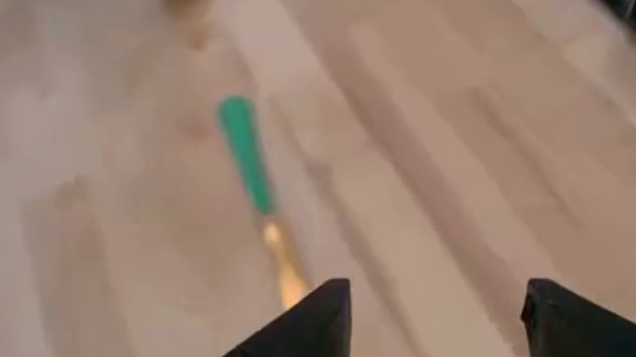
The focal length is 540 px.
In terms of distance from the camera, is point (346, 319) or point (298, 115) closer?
point (346, 319)

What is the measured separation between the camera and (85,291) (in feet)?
1.158

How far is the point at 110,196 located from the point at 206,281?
0.101 m

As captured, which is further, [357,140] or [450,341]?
[357,140]

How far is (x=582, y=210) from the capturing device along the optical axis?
28.7cm

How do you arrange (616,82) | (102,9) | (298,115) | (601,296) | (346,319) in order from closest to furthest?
(346,319) < (601,296) < (616,82) < (298,115) < (102,9)

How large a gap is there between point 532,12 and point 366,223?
19.1 centimetres

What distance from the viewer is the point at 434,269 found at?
0.970ft

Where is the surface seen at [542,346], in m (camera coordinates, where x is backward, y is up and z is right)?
(-0.097, -0.032, 0.043)

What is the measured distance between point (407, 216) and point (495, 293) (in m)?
0.069

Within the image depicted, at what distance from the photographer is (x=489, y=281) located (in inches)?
11.15

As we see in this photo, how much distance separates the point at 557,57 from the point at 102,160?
1.048 ft

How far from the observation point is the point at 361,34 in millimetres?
396

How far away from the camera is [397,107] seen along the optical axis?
1.168 feet

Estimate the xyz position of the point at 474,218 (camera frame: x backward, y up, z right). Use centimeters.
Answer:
(-30.4, -2.3, 9.1)

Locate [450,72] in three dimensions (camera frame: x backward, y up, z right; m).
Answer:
(-0.358, 0.072, 0.090)

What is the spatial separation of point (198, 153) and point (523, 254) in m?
0.224

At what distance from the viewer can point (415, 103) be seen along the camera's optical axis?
35.3 centimetres

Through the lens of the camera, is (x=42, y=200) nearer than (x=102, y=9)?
Yes

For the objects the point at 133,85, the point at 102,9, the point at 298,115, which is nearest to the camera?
the point at 298,115

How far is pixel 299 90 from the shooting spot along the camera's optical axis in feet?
1.264

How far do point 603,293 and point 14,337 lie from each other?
0.347 meters

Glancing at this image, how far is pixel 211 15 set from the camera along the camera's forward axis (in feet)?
1.462
